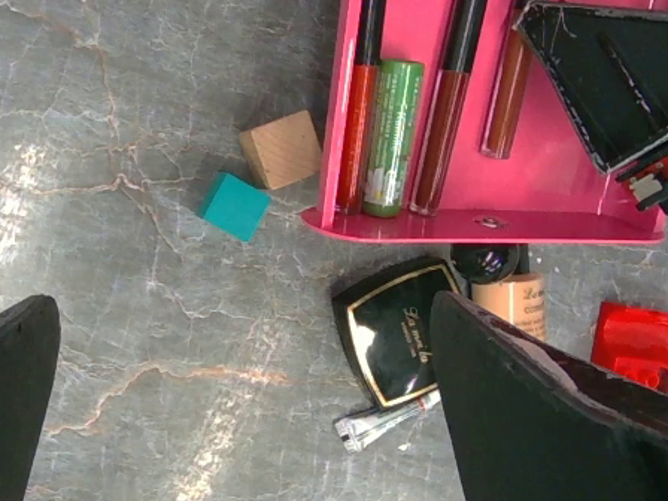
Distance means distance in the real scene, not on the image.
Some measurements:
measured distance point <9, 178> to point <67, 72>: 5.7 centimetres.
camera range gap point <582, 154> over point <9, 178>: 4.5 centimetres.
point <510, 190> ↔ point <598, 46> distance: 8.0 centimetres.
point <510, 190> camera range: 32.1 centimetres.
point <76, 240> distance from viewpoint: 29.8 centimetres.
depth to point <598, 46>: 26.2 centimetres.
